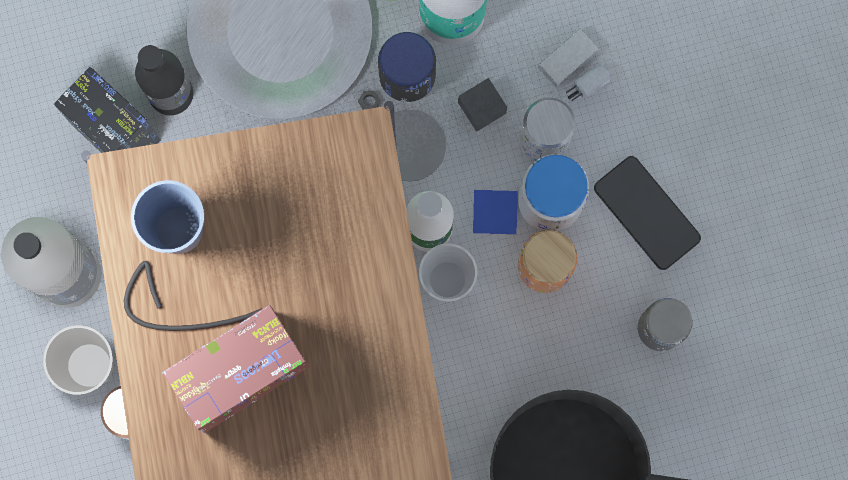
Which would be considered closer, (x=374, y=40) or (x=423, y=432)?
(x=423, y=432)

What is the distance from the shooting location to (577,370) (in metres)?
2.923

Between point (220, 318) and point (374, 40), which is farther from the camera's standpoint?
point (374, 40)

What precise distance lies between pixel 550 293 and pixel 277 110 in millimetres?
430

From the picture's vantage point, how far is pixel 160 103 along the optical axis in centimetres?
288.1

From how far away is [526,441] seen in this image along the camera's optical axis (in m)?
2.908

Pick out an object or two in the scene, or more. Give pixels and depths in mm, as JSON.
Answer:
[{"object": "charger", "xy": [590, 82], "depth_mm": 2938}, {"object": "jar", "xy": [665, 324], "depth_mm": 2820}]

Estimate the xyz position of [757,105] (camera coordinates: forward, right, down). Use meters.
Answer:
(2.968, 0.440, -0.178)

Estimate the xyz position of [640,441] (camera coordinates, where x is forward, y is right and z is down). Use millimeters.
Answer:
(2819, 271, 253)

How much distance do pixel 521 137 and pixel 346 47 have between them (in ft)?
0.866

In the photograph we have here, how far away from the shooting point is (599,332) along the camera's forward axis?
115.34 inches

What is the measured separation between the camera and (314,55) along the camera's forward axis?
9.747ft

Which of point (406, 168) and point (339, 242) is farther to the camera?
point (406, 168)

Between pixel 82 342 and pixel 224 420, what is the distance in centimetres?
67.9

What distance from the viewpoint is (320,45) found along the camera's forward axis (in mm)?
2973

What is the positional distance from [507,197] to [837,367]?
48.3cm

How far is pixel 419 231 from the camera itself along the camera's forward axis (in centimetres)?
279.5

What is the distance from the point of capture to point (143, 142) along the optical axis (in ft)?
9.470
